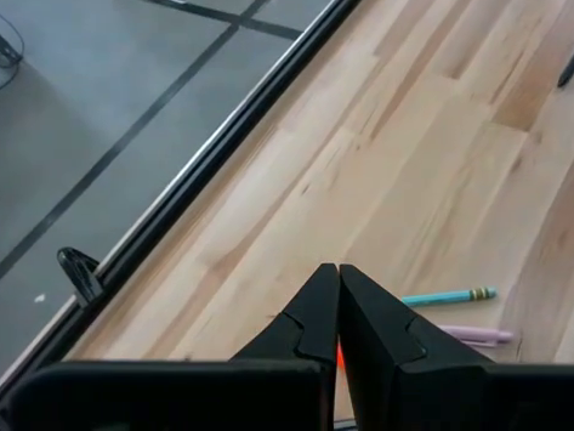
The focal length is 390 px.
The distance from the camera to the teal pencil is 321 millimetres.
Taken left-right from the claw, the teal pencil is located 134 millimetres to the right.
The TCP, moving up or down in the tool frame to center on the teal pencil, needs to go 113 millimetres down.
